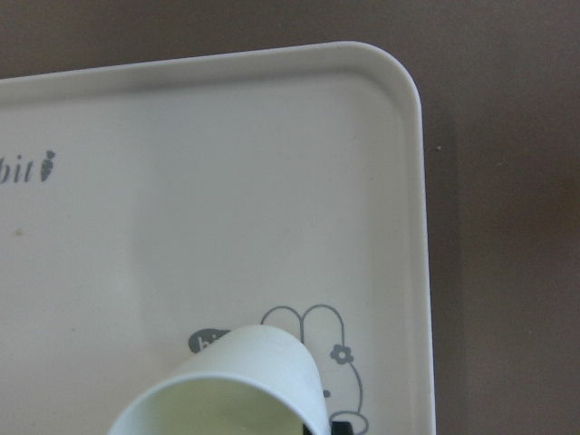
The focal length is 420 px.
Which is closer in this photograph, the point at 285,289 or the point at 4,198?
the point at 285,289

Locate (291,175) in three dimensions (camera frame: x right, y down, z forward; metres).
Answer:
(0.000, -0.020, 0.206)

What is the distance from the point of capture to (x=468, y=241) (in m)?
0.194

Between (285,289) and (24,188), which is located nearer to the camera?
(285,289)

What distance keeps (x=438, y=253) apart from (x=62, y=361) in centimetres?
20.4

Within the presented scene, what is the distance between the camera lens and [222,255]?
0.212 meters

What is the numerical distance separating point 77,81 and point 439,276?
8.18 inches

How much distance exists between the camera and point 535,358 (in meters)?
0.190

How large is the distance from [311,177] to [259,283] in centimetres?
5.9

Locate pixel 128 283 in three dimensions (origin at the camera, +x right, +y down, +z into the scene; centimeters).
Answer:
(-8.6, 3.5, 22.0)

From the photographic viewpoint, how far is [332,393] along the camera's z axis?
0.203 meters

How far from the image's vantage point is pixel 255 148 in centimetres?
20.9

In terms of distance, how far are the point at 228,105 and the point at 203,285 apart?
9.2cm

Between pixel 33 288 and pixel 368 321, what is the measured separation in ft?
0.595

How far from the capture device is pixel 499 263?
0.630 feet

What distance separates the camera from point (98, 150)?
0.732ft

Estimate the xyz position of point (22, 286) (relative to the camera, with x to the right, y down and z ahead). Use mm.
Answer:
(-148, 39, 231)

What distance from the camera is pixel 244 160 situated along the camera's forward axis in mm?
210

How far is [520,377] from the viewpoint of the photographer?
0.626 ft

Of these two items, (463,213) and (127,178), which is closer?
(463,213)

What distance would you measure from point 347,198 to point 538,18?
0.118m
